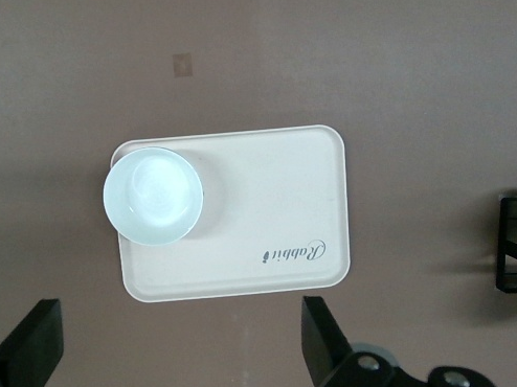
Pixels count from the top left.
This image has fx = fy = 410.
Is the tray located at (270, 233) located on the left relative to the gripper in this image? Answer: nope
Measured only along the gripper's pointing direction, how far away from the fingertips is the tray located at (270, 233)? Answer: Roughly 0.379 m.
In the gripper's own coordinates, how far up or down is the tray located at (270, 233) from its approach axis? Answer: 0.082 m down.
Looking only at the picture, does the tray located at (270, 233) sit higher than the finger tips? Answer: Yep.
